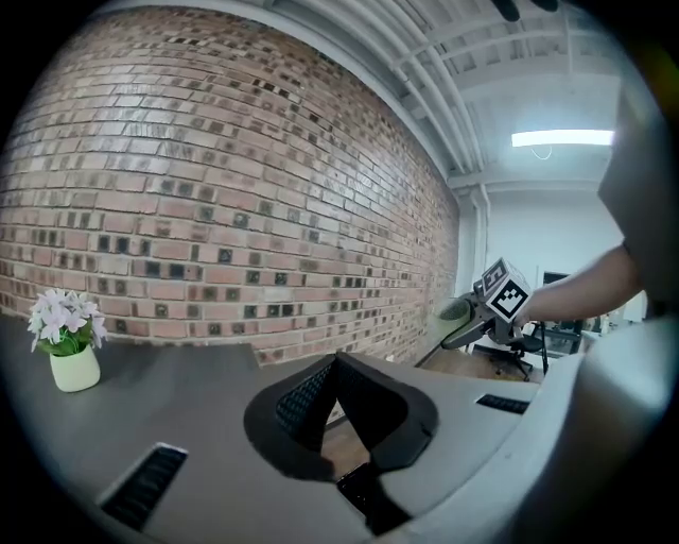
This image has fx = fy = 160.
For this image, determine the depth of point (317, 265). Approximately 0.662m
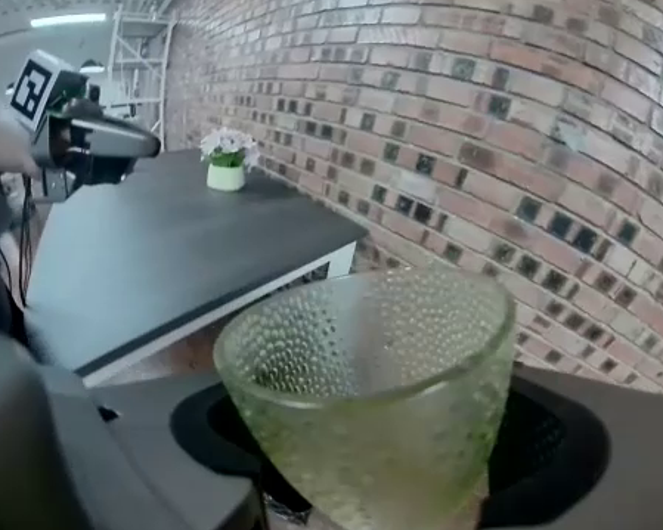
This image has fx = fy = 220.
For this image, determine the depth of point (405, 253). Approximately 0.608m
